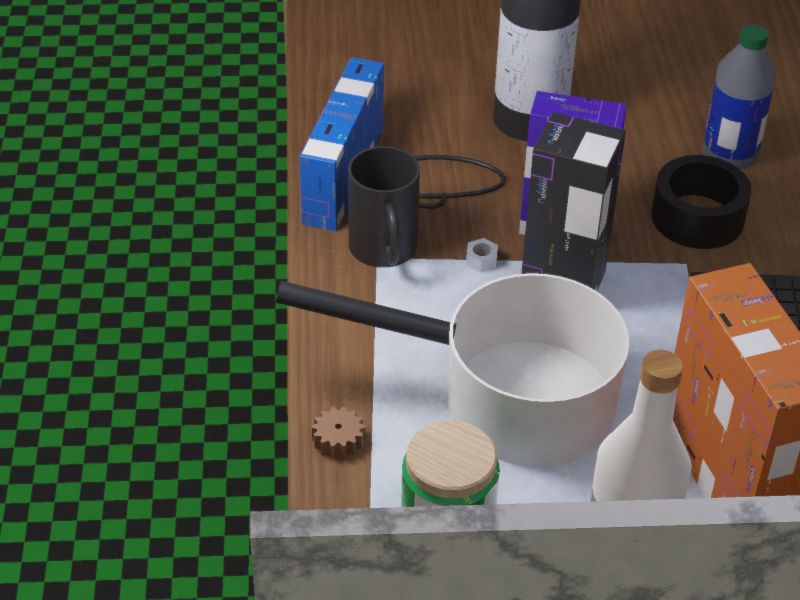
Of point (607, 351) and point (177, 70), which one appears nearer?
point (607, 351)

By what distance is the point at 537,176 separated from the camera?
1.605m

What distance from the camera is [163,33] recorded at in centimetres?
357.5

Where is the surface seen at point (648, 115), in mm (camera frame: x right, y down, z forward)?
(296, -220, 1942)

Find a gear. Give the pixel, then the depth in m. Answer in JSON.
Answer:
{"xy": [338, 433], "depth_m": 1.550}

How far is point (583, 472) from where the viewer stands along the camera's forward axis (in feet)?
5.070

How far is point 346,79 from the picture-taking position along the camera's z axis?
5.974 feet

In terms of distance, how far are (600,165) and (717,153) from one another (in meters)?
0.345

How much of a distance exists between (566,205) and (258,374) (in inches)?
51.88

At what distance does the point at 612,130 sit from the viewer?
1.607m

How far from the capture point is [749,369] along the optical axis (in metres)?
1.375

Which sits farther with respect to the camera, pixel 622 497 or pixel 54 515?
pixel 54 515

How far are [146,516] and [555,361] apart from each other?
1.164 metres

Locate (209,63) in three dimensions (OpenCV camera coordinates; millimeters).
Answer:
(-409, -508, 3498)

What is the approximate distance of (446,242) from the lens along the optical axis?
177.5 centimetres

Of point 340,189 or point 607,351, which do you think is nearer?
point 607,351

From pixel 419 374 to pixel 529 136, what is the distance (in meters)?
0.276

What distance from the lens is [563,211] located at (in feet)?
5.324
